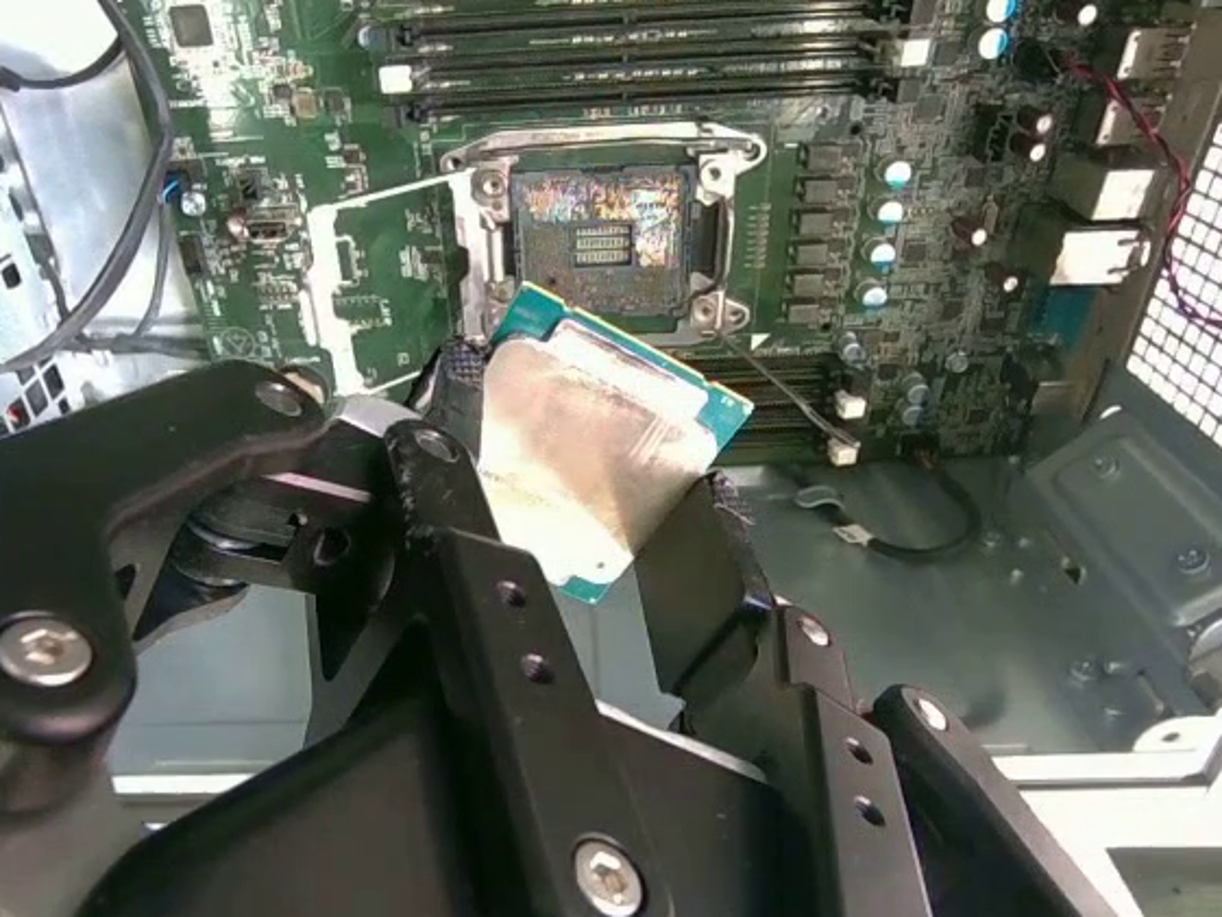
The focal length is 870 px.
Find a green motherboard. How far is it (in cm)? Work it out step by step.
Position in the image: (798, 175)
Edges: (179, 222), (1142, 222)
Span in the image = 1142 − 179 = 963 px
Physical span ≈ 30.2 cm
Distance from the camera = focal length × physical span / span in the image = 870 × 30.2 / 963 = 27.3 cm
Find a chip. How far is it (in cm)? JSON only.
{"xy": [192, 29], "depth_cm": 25.4}
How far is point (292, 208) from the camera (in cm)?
28.4
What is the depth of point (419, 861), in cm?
6.5
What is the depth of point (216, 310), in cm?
30.6
